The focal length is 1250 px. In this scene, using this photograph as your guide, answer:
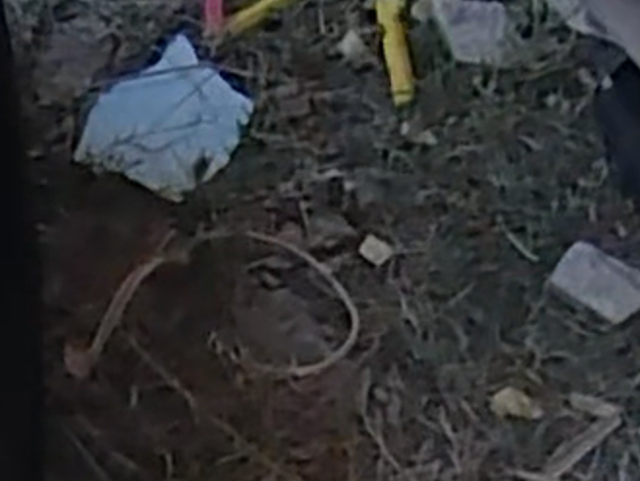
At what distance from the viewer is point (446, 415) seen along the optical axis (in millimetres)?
673

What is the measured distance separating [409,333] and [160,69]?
23.6 cm

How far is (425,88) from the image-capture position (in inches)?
31.58

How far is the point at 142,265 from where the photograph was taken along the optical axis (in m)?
0.706

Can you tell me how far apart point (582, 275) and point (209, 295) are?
21.3 cm

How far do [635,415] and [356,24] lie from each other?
30.7 cm

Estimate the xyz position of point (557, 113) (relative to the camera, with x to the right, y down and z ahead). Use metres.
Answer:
(0.146, -0.079, 0.806)

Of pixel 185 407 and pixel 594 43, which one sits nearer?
pixel 185 407

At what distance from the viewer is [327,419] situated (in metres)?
0.668

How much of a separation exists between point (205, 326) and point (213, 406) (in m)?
0.048

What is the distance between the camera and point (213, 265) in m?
0.716

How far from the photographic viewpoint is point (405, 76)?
806 mm

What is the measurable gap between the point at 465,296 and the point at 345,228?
0.258 feet

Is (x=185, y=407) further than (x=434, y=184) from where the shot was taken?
No

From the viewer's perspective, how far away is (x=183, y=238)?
71.5cm

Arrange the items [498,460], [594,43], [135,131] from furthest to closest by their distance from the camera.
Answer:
[594,43], [135,131], [498,460]

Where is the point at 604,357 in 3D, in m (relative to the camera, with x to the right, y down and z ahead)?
(0.152, 0.063, 0.706)

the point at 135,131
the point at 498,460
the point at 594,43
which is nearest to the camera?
the point at 498,460

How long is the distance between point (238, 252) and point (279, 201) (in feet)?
0.139

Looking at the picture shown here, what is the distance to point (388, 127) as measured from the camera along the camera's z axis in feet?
2.576

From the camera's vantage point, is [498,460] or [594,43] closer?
[498,460]

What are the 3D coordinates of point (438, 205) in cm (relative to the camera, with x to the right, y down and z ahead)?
(6.9, -2.1, 75.6)

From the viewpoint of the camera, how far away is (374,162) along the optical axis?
0.768m
